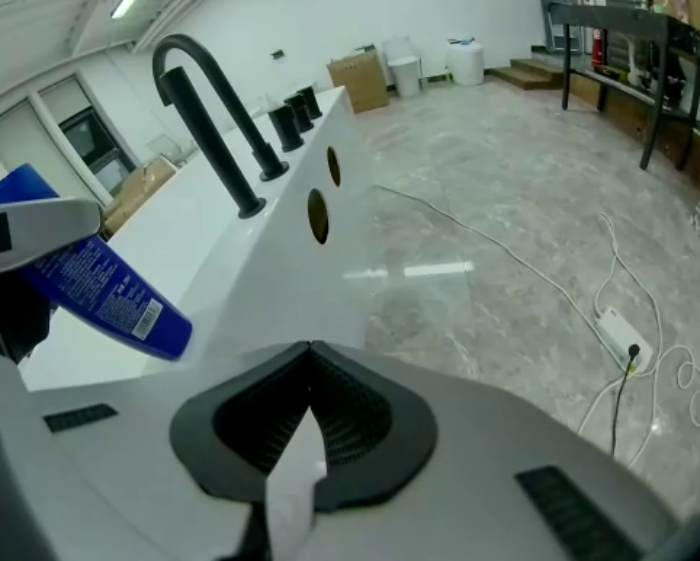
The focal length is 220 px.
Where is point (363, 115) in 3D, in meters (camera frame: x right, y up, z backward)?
(0.208, 1.798, -2.018)

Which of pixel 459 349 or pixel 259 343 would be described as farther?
pixel 459 349

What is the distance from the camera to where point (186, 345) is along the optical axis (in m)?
0.15

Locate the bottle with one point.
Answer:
[98,275]

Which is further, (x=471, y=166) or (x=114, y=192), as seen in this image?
(x=114, y=192)

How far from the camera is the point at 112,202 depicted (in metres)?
1.50

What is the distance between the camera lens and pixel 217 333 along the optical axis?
16.4 centimetres

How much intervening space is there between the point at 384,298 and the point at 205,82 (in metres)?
4.32

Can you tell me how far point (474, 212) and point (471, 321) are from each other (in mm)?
488

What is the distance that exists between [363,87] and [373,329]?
2521 mm

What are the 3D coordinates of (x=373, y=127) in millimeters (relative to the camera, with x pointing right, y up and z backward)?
(262, 1388, -1724)

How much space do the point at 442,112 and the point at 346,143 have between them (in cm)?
160.0

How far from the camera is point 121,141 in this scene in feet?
5.79

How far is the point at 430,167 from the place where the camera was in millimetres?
1123

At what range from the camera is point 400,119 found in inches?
65.49

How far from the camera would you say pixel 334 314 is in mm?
428

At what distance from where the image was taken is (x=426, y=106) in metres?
1.72

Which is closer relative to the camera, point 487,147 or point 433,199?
point 433,199
